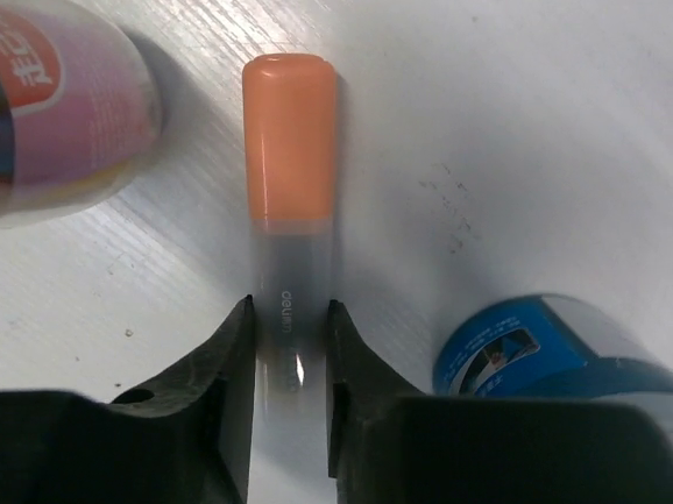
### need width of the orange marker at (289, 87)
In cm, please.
2.2 cm

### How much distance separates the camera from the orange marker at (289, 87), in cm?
11.1 cm

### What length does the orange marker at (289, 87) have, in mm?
101 mm

